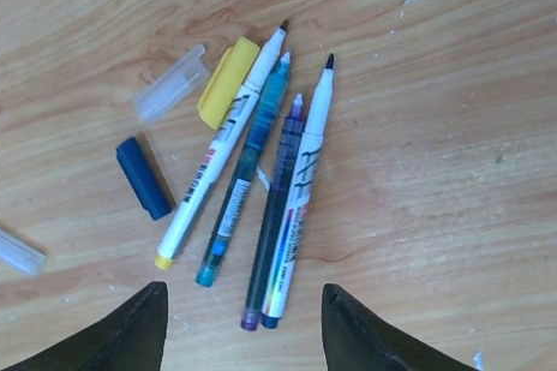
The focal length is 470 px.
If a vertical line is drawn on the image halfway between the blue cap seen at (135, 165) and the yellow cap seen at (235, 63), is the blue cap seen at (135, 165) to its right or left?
Left.

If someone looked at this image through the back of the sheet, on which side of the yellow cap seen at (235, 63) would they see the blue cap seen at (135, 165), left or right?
Right.

